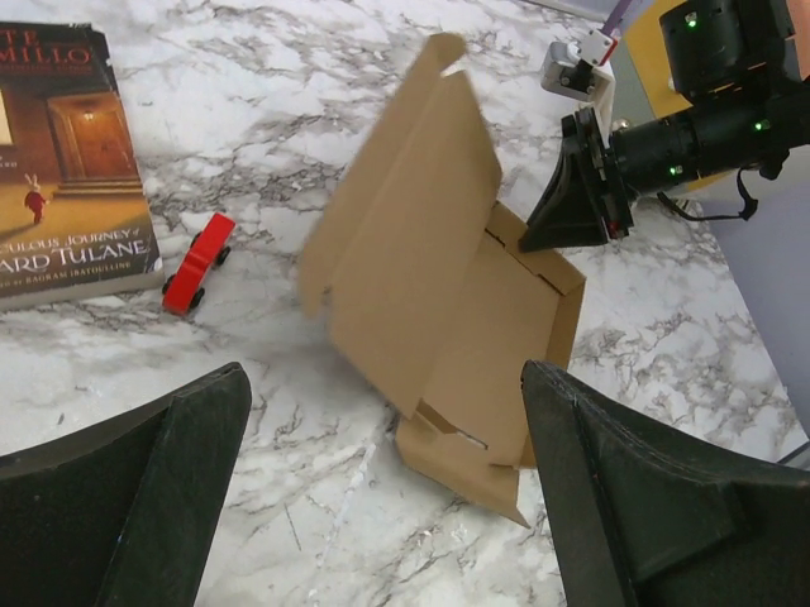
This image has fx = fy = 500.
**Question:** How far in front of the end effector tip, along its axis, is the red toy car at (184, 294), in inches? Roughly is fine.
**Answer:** About 5in.

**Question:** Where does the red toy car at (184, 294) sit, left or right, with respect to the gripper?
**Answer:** Left for the red toy car at (184, 294).

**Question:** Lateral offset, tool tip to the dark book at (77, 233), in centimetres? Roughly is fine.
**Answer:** My estimate is 20cm left.

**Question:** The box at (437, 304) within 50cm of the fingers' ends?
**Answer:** Yes

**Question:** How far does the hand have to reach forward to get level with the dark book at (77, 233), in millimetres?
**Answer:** 156mm ahead.

